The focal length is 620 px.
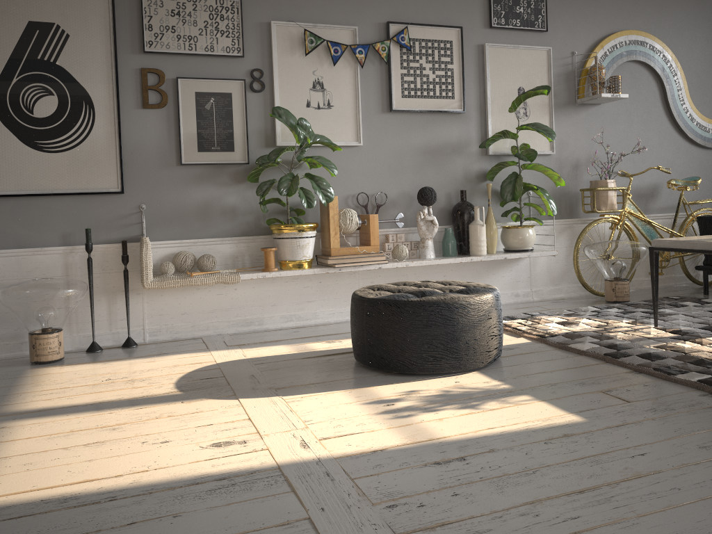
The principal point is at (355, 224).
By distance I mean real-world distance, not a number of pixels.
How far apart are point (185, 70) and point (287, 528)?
296 cm

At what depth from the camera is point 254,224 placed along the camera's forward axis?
389 cm

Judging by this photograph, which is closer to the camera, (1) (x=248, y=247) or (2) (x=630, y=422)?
(2) (x=630, y=422)

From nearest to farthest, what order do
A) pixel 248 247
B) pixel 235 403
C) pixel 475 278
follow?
pixel 235 403
pixel 248 247
pixel 475 278

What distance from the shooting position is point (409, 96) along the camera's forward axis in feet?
13.9

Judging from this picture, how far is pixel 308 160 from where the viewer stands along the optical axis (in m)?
3.64

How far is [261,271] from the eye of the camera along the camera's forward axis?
368 cm

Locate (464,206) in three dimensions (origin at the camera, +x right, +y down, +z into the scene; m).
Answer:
(0.75, -0.13, 4.23)

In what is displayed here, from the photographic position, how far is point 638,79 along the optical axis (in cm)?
495

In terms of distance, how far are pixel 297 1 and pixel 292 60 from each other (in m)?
0.39

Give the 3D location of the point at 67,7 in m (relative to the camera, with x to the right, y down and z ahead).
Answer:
(-1.64, -1.23, 3.49)

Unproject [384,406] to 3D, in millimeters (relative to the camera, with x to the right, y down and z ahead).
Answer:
(108, 678, 2298)

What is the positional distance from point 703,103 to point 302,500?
16.6 ft

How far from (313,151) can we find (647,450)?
2.74m

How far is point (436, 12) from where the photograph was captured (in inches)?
170

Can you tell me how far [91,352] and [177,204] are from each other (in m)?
0.97

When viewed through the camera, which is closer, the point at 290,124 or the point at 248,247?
the point at 290,124

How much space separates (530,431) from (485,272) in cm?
254

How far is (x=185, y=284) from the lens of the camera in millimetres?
3444

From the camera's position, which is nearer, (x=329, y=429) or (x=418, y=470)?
(x=418, y=470)

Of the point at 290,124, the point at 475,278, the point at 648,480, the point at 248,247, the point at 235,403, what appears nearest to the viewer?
the point at 648,480

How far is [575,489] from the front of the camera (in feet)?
5.17

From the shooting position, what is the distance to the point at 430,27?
168 inches
